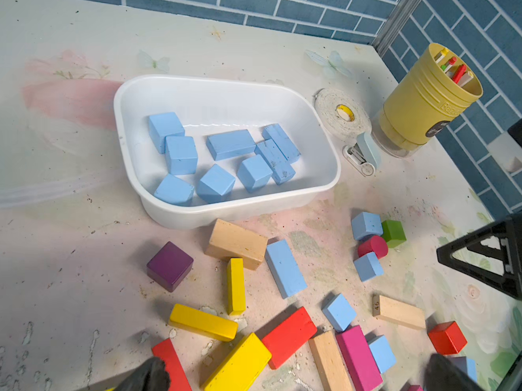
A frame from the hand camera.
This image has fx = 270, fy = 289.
Q1. Sliding a ruler held flat across the picture from its top edge downward, which of the long brick near (285, 268) or the pale oblong gadget does the ruler reach first?
A1. the pale oblong gadget

Q2. A tight bounding box around the pale oblong gadget must grow to also include the long brick near (285, 268). Which side edge has to be pushed outward, the left or right one?
A2. left

Q3. After turning the image 90 degrees clockwise, is the long brick near (285, 268) above or below the pale oblong gadget?
A3. above

